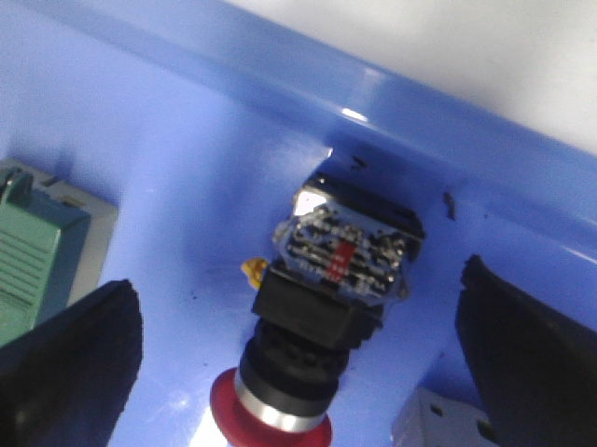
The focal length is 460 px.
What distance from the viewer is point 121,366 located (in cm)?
9.6

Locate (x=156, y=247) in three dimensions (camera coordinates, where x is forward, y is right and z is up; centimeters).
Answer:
(15.8, -4.9, -1.5)

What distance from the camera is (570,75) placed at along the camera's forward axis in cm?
12.6

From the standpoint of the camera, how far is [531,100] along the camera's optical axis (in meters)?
0.129

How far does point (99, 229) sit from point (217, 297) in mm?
45

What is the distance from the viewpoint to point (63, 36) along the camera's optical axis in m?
0.148

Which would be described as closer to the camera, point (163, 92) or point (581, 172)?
point (581, 172)

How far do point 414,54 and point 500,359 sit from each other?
8.4cm

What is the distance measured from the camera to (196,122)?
145mm

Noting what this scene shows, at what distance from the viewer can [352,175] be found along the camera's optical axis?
0.139 metres

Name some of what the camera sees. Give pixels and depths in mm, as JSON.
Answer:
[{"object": "white-grey block", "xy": [442, 425], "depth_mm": 135}, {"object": "blue tray", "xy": [187, 131], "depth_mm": 146}, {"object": "button", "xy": [321, 307], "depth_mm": 119}, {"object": "green component", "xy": [33, 251], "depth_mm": 134}]

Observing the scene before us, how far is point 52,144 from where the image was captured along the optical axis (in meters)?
0.157

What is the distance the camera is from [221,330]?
16.0 centimetres

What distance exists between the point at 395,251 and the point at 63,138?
11.6cm

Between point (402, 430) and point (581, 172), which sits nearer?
point (581, 172)

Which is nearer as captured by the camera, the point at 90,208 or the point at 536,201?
the point at 536,201

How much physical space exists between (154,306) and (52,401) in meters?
0.093

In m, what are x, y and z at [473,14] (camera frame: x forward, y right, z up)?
(0.128, 0.048, 0.052)
